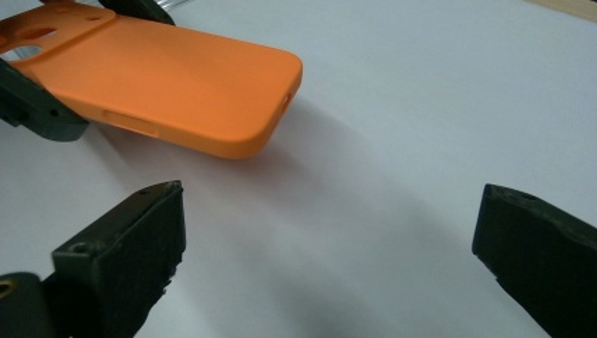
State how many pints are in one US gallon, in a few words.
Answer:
Eight pints
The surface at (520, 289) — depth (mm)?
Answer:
roughly 77 mm
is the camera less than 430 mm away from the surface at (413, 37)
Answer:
yes
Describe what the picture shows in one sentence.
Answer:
An orange phone case is held by a dark gripper at the upper left, above a plain white surface, with another pair of dark gripper jaws open in the foreground.
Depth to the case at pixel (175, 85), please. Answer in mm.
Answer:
roughly 136 mm
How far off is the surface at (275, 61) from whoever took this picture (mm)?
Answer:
roughly 154 mm
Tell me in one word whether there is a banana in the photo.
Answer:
No
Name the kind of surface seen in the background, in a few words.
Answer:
A plain white tabletop
